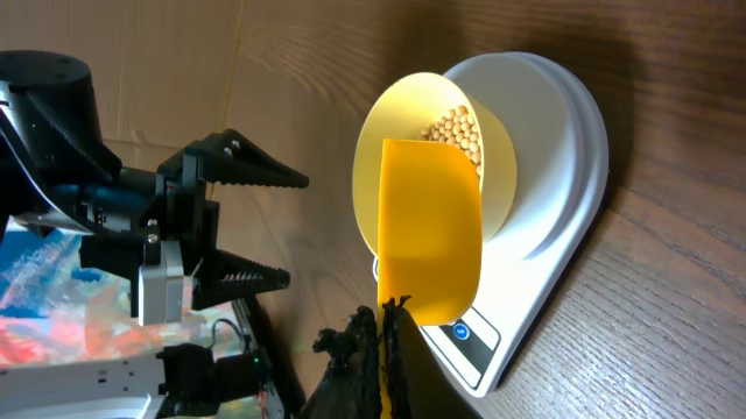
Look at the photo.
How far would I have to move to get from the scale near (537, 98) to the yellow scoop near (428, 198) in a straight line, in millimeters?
Just about 133 millimeters.
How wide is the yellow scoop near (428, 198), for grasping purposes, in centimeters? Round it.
I'd put it at 3 centimeters.
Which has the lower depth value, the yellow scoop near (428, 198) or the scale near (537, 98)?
The yellow scoop is the nearer one.
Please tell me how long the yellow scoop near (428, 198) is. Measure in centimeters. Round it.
6 centimeters or so.
